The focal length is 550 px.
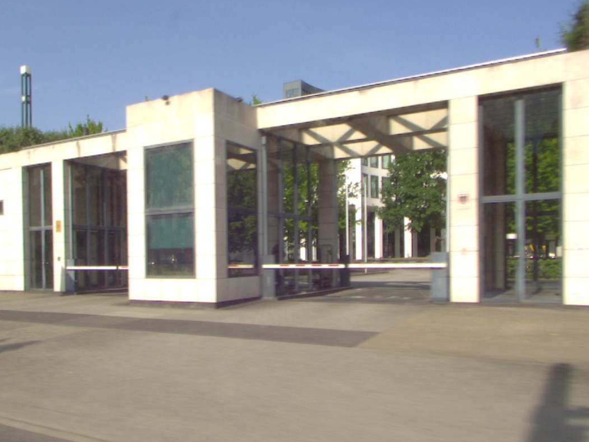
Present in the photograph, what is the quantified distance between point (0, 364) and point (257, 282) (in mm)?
9183

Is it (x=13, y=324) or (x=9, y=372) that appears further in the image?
(x=13, y=324)

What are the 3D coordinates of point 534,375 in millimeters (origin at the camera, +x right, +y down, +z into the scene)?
(2931, 1844, 7132)

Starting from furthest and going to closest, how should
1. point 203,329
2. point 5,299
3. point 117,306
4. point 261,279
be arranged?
point 5,299
point 261,279
point 117,306
point 203,329

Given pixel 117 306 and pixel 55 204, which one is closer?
pixel 117 306

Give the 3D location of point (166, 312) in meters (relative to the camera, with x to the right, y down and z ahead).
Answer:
(-3.33, 2.27, 13.91)

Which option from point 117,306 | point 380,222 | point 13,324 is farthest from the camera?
point 380,222

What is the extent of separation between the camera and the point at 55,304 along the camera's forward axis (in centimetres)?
1607

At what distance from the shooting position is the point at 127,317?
12.8 m

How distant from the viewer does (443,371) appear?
7.30 meters

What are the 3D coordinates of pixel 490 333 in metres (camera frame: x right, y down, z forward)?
(3.45, 1.94, 10.23)

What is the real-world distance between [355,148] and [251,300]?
27.5 feet

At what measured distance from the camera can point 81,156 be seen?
19.8 m

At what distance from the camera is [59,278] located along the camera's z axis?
20085 millimetres

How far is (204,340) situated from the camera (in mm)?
9718

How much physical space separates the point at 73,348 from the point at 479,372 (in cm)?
630

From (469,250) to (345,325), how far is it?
14.2 ft

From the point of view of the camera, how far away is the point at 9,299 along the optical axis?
1809cm

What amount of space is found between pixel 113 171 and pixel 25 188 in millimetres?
3603

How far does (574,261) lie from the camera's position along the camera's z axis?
13.1m

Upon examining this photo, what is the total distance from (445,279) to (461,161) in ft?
9.16

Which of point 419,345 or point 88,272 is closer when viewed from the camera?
point 419,345

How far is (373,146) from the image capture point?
21492 mm
